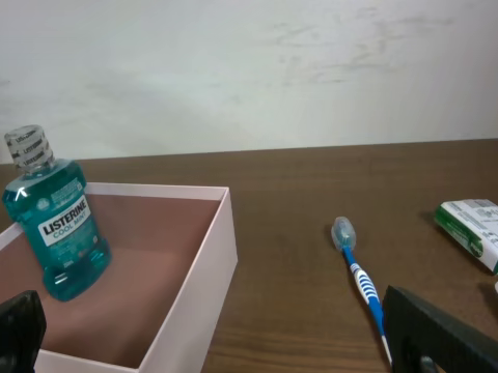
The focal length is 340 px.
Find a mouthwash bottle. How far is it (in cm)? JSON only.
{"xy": [45, 201], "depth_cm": 29.8}
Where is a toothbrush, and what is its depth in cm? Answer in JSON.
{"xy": [342, 228], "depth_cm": 35.8}
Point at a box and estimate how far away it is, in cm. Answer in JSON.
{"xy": [496, 237], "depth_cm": 30.5}
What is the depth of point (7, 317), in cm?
7.9
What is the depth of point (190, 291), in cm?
23.2
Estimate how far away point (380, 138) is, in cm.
57.6
